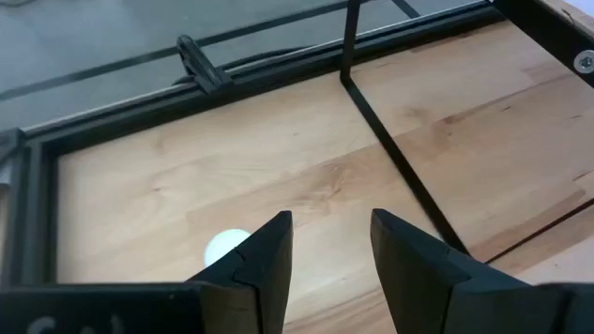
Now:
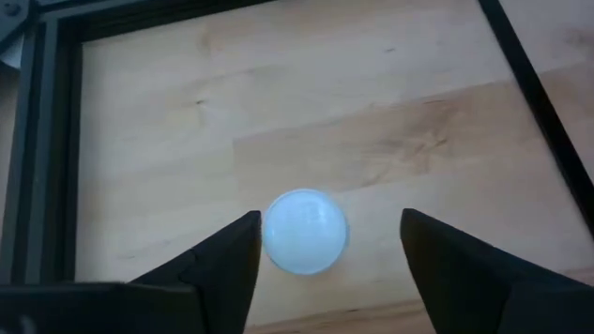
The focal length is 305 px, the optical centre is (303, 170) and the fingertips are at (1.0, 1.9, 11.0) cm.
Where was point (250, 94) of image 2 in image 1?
[196, 177]
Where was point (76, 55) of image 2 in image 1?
[54, 168]
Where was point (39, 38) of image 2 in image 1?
[26, 159]
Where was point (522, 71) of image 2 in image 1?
[382, 137]
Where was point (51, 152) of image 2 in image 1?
[36, 245]
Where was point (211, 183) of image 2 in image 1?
[171, 249]
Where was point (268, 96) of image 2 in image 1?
[210, 177]
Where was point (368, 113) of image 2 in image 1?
[284, 179]
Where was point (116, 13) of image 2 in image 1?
[88, 132]
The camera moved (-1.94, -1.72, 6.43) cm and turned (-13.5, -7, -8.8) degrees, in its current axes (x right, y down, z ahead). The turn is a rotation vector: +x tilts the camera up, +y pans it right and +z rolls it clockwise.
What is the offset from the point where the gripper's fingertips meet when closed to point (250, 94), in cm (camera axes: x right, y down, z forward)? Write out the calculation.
Match in image 1: (196, 177)
Lens distortion: small
With the camera's turn undone = (196, 177) rotated by (13.5, 7, 8.8) degrees = (240, 92)
Parallax in x = 240 - 250 = -10 px
Pixels from centre = 240 - 303 = -63 px
Depth = (focal length * move right - pixels from centre * move ahead) / parallax = (305 * (-1.94) - (-63) * 6.43) / (-10) = (-591.7 - (-405.09)) / (-10) = -186.61 / (-10) = 18.7 cm
Right of the camera = (x - centre x) * depth / focal length = (250 - 303) * 18.7 / 305 = -3.2 cm
Down from the camera = (y - centre y) * depth / focal length = (94 - 170) * 18.7 / 305 = -4.7 cm
Offset = (right, down, depth) - fingertips = (-3.2, -4.7, 18.7) - (1.0, 1.9, 11.0) = (-4.2, -6.6, 7.7) cm
Between the fingers? no
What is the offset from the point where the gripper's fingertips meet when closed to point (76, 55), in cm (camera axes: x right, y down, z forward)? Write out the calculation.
Match in image 1: (54, 168)
Lens distortion: small
With the camera's turn undone = (54, 168) rotated by (13.5, 7, 8.8) degrees = (110, 64)
Parallax in x = 110 - 76 = 34 px
Pixels from centre = 110 - 303 = -193 px
Depth = (focal length * move right - pixels from centre * move ahead) / parallax = (305 * (-1.94) - (-193) * 6.43) / 34 = (-591.7 - (-1240.99)) / 34 = 649.29 / 34 = 19.1 cm
Right of the camera: about -14.4 cm
Down from the camera: about -7.3 cm
Offset = (right, down, depth) - fingertips = (-14.4, -7.3, 19.1) - (1.0, 1.9, 11.0) = (-15.4, -9.2, 8.1) cm
Between the fingers? no
